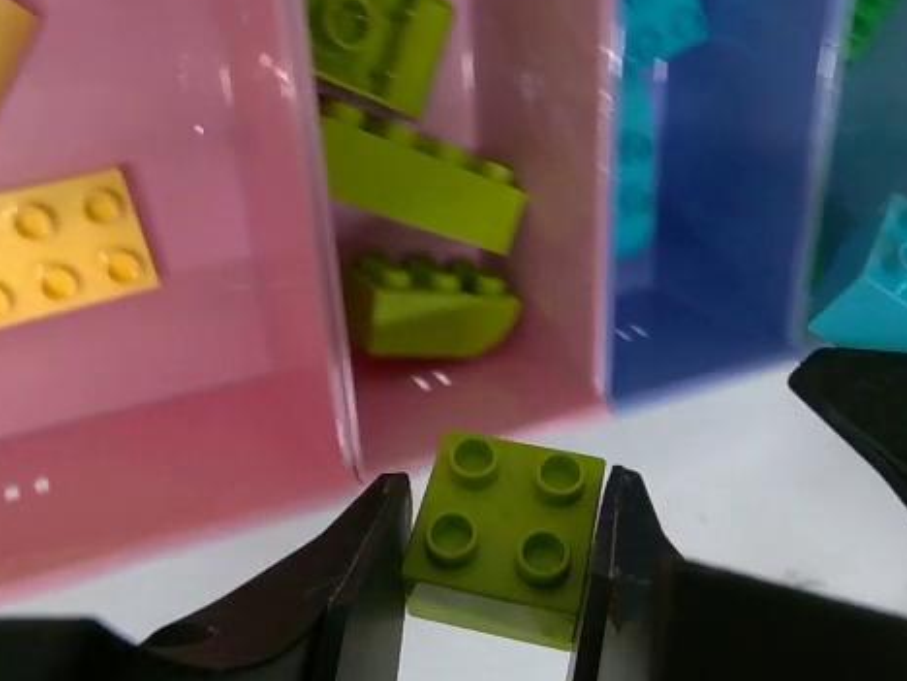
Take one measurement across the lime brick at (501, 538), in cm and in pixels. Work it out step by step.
True size: about 3.4 cm
Edge pixels: (483, 631), (520, 444)
Size in the image = sqrt((520 - 483)^2 + (631 - 444)^2) = 191 px
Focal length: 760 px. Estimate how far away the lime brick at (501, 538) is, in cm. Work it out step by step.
Depth = focal length * true size / size in the image = 760 * 3.4 / 191 = 13.5 cm
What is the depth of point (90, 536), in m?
0.171
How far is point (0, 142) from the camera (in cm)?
18.6
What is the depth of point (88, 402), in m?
0.220
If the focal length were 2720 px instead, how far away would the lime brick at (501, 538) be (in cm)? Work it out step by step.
Depth = focal length * true size / size in the image = 2720 * 3.4 / 191 = 48.4 cm
